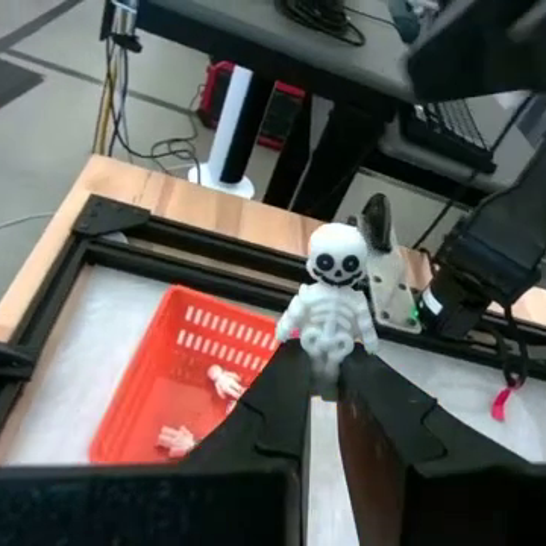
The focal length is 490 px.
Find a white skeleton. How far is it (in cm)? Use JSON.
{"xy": [326, 313], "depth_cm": 10.0}
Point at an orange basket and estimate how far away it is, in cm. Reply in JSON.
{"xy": [202, 334], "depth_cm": 38.8}
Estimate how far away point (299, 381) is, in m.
0.08
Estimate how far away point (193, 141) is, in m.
2.25
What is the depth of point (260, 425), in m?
0.07
